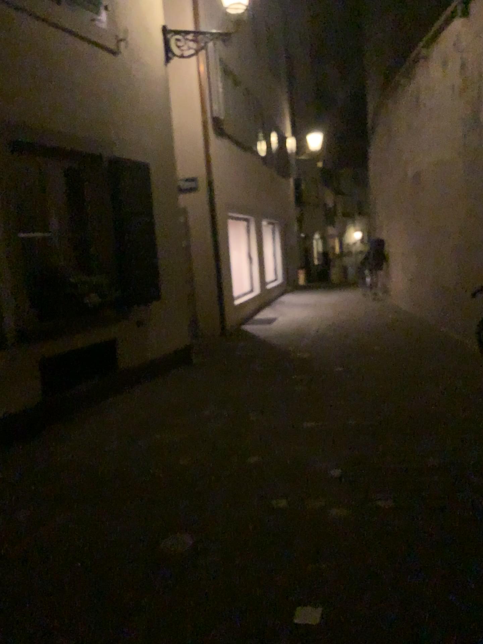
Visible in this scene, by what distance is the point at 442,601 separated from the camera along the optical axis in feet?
7.34

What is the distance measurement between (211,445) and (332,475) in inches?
42.0

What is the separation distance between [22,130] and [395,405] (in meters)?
3.94

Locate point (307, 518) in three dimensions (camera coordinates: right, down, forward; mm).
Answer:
(364, 1113, 2979)

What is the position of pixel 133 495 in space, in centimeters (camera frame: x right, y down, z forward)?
(-67, 112, 338)

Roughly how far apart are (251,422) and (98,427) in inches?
50.9

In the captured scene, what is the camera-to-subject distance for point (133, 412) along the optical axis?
4.94 meters

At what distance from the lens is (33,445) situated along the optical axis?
423cm

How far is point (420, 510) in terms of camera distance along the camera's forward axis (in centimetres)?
292

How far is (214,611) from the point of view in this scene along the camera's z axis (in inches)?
90.4

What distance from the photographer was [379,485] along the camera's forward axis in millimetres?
3254

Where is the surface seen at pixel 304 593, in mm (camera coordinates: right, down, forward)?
(274, 1196, 2334)

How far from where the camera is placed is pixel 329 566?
2518mm

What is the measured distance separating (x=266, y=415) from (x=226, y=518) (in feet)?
5.80

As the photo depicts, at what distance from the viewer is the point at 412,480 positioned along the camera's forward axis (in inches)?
129

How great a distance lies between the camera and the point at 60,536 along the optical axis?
2.94 metres
